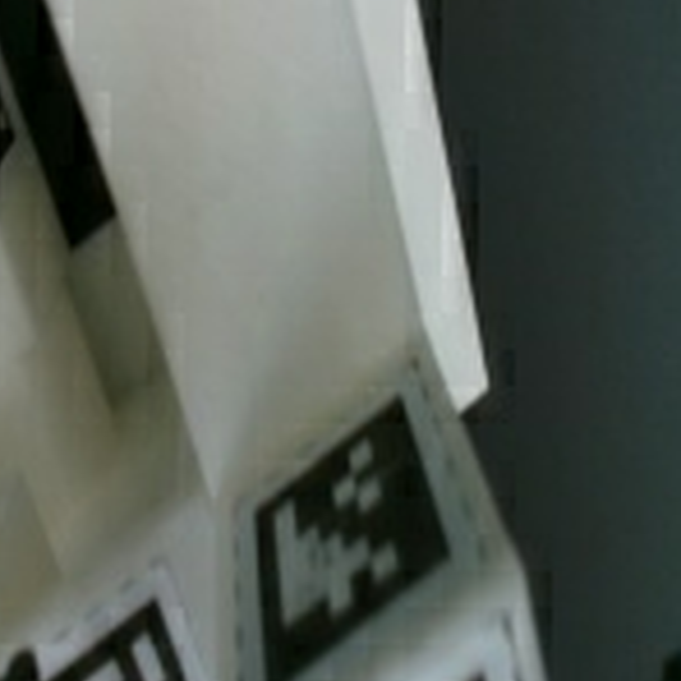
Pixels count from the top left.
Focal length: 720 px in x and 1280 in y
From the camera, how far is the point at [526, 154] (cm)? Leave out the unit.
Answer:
19.9
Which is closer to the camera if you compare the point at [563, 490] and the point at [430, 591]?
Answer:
point at [430, 591]
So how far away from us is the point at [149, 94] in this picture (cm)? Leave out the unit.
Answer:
7.9
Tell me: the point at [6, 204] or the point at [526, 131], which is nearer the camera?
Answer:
point at [6, 204]
